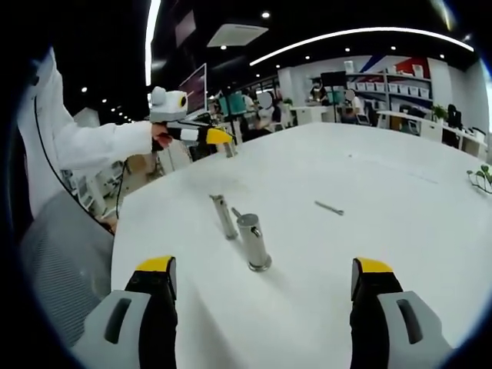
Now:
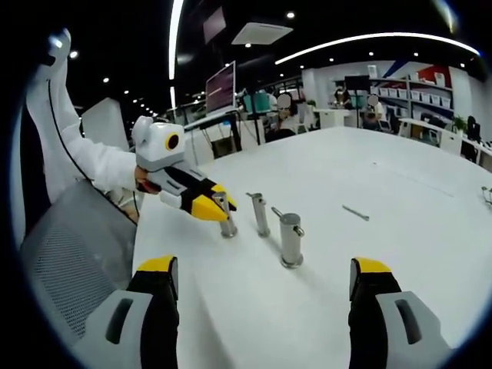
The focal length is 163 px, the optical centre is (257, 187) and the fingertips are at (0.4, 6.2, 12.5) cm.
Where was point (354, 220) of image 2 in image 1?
[327, 216]
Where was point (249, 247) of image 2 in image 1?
[217, 250]
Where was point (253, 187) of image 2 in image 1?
[223, 189]
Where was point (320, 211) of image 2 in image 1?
[291, 208]
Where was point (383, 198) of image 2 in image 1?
[360, 190]
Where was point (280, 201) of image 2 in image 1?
[251, 201]
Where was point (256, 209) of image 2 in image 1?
[219, 211]
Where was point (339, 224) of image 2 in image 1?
[311, 221]
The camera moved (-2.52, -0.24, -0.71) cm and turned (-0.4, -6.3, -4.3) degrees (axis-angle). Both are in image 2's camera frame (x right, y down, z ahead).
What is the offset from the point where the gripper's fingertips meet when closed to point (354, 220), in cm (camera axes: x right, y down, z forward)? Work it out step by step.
Same point in image 1: (327, 216)
Lens distortion: too large to triangulate
Depth by eye ≈ 20.8 cm
Right of the camera ≈ 14.4 cm
Down from the camera ≈ 5.0 cm
Offset = (right, down, depth) - fingertips = (14.4, 5.0, 20.8) - (0.4, 6.2, 12.5) = (14.0, -1.2, 8.3) cm
Is that point where the fingertips would close? no
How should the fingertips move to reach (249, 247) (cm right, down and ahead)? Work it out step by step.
Same point in image 1: (217, 250)
Lens distortion: too large to triangulate
Depth by eye ≈ 20.5 cm
Right of the camera ≈ -1.1 cm
Down from the camera ≈ 7.9 cm
Offset = (right, down, depth) - fingertips = (-1.1, 7.9, 20.5) - (0.4, 6.2, 12.5) = (-1.5, 1.7, 8.0) cm
Is that point where the fingertips would close? no
